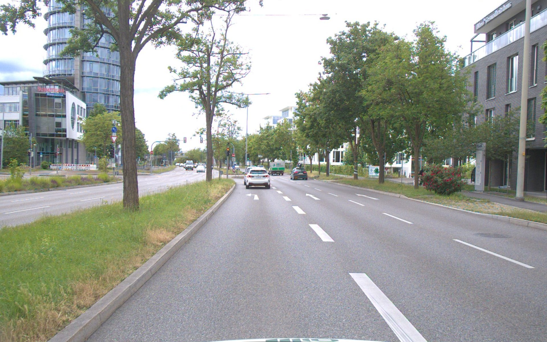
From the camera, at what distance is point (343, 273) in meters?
6.81

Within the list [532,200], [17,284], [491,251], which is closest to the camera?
[17,284]

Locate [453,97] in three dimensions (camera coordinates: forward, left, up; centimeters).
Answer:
(2461, -939, 360)

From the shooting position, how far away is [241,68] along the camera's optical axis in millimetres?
31826

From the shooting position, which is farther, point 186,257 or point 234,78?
point 234,78

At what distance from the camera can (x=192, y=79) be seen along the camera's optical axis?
33.6 meters

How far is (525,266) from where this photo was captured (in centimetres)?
747

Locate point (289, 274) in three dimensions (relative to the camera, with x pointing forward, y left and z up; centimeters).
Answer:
(650, -17, -143)

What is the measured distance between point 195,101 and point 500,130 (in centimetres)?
2285

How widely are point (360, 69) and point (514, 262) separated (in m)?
25.7

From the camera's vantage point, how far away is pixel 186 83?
111 ft

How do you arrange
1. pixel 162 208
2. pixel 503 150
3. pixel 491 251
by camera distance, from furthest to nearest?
pixel 503 150 → pixel 162 208 → pixel 491 251

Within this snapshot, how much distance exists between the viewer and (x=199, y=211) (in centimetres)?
1470

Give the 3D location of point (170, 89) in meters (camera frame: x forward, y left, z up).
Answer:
(34.01, 7.92, 5.57)

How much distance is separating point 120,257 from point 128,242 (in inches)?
44.8

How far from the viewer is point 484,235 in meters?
10.9

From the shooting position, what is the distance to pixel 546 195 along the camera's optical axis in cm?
2756

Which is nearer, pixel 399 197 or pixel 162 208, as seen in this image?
pixel 162 208

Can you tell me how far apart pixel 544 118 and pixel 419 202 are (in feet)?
24.3

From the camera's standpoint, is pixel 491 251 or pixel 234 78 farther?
pixel 234 78

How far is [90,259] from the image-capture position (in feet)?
21.2

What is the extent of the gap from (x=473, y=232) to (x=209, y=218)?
721 centimetres

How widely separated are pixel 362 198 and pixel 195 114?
15.6 metres
